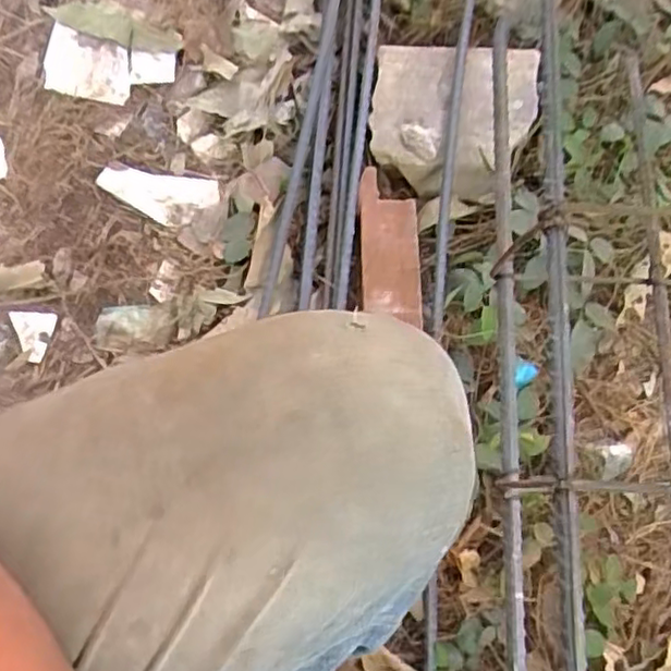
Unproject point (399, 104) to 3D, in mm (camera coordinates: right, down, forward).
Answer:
(65, -235, 726)

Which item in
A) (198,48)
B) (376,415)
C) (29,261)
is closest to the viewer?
(376,415)

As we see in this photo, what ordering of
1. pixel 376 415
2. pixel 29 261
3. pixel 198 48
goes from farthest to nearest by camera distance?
pixel 198 48
pixel 29 261
pixel 376 415

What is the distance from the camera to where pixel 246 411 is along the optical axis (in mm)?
245

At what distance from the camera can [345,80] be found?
76.4 cm

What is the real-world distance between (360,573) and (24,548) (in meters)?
0.13

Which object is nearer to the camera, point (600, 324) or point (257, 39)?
point (600, 324)

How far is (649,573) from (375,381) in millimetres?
505

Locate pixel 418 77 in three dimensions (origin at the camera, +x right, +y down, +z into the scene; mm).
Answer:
(85, -264, 733)

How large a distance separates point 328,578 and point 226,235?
49.2 centimetres

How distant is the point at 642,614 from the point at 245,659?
1.621 feet

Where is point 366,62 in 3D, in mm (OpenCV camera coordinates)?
(33, -291, 761)

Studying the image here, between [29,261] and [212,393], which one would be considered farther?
[29,261]

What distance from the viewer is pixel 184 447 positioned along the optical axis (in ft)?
0.81

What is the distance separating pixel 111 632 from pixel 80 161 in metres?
0.55

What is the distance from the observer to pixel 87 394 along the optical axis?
0.28 m

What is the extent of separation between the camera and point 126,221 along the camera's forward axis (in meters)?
0.69

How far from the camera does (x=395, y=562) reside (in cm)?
24.5

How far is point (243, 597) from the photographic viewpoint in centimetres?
24.4

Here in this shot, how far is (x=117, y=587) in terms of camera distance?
0.835 ft

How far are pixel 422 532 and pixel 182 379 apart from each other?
0.330 feet

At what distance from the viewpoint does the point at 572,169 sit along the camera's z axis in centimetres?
68.4

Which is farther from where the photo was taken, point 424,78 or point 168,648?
point 424,78
